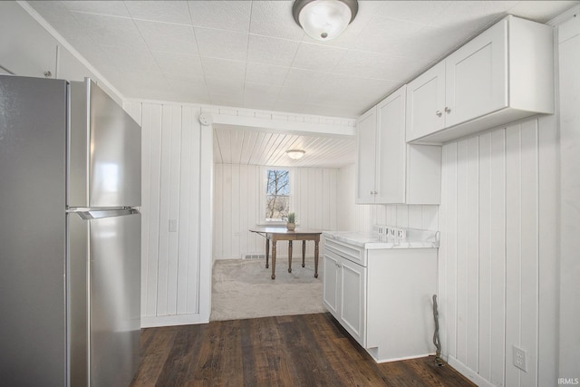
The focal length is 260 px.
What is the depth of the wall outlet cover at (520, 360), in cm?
157.0
